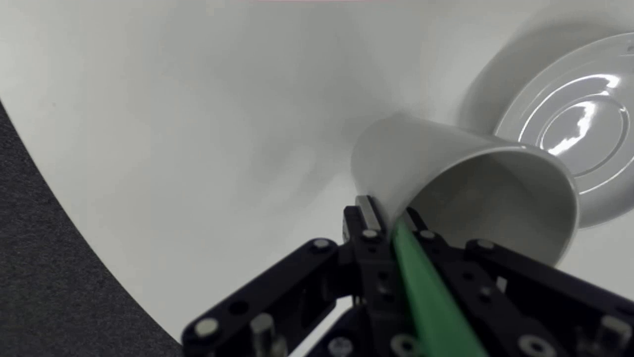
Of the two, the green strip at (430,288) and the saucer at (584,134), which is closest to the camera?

The green strip.

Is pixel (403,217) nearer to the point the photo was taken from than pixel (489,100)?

Yes.

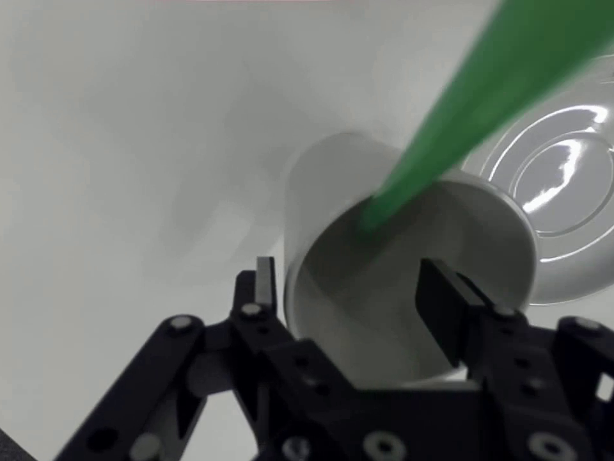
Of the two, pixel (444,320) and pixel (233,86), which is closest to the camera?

Pixel (444,320).

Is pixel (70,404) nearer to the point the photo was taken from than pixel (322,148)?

No.

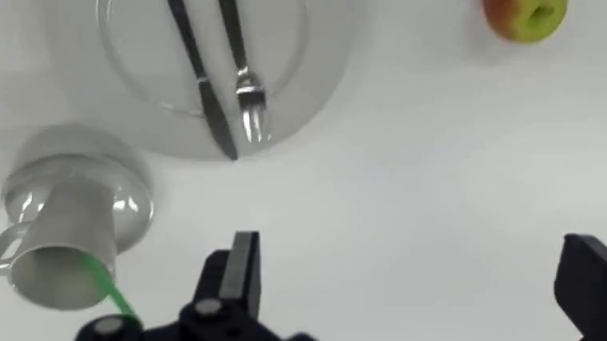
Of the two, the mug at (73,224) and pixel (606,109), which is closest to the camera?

The mug at (73,224).

